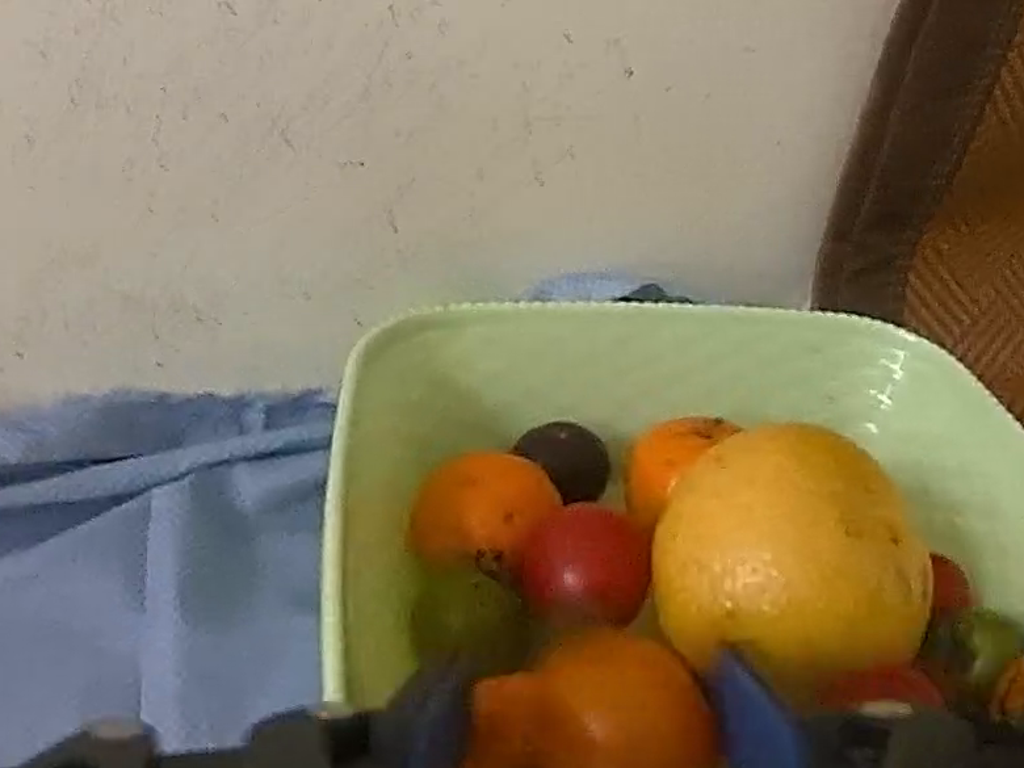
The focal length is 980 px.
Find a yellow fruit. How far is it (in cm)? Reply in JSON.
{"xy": [784, 557], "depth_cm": 18.1}
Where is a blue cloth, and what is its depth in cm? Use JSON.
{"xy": [128, 557], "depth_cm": 22.1}
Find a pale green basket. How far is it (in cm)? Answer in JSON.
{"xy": [435, 385], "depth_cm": 25.1}
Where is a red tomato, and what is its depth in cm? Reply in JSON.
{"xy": [587, 557], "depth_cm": 20.4}
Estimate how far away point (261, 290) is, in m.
0.251
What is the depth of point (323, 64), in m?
0.218
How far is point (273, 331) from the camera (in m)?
0.261
